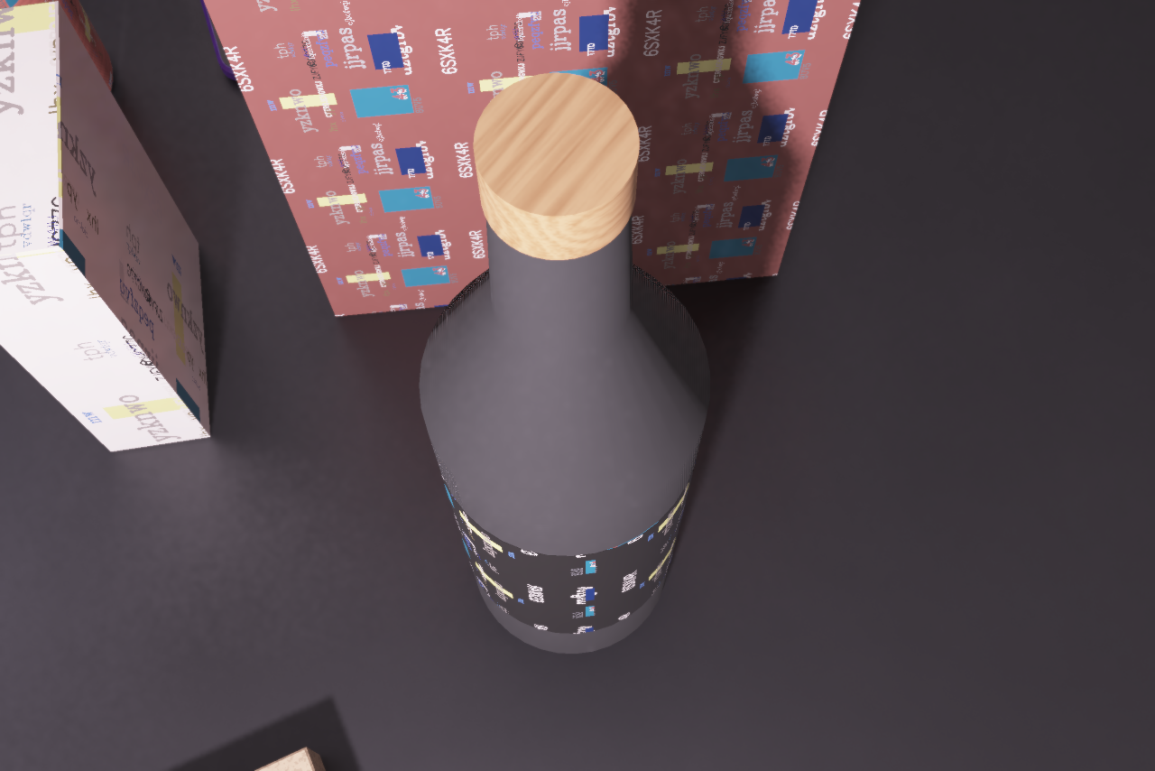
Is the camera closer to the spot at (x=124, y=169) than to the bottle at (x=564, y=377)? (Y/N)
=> N
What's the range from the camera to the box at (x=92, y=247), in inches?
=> About 16.4 in.
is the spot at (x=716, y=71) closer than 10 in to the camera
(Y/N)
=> N
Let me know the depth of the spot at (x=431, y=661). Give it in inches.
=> I'd estimate 19.9 in.
